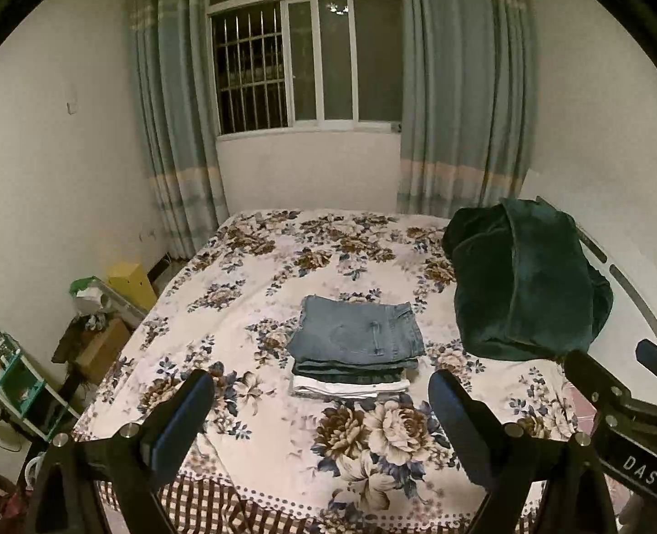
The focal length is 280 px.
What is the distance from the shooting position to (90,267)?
141.4cm

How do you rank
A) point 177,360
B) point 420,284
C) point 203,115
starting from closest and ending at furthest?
1. point 177,360
2. point 420,284
3. point 203,115

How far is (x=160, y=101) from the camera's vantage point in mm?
1528

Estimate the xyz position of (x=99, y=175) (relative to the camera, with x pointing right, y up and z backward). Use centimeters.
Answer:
(-158.7, 69.1, -138.6)

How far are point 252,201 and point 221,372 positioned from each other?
1537 millimetres

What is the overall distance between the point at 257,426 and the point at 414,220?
1424 mm

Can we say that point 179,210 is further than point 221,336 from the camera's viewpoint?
Yes

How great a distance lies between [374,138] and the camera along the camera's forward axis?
1.695 metres

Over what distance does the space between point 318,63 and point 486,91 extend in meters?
1.133

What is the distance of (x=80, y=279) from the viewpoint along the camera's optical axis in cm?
122.2

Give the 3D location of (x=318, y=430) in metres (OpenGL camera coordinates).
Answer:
(-0.025, -0.427, -0.643)

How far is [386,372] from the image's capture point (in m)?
0.675

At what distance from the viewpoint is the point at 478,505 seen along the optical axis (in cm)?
42.0

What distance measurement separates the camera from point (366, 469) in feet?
1.804

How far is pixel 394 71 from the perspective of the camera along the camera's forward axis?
59.74 inches

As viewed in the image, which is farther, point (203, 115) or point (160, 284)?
point (160, 284)

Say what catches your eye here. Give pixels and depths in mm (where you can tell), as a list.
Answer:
- white garment [349,387]: 689 mm
- dark green blanket [522,282]: 795 mm
- floral bed [272,438]: 619 mm
- curtained window [303,59]
- yellow box [133,278]: 1560 mm
- green shelf [7,373]

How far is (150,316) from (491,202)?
215.6cm
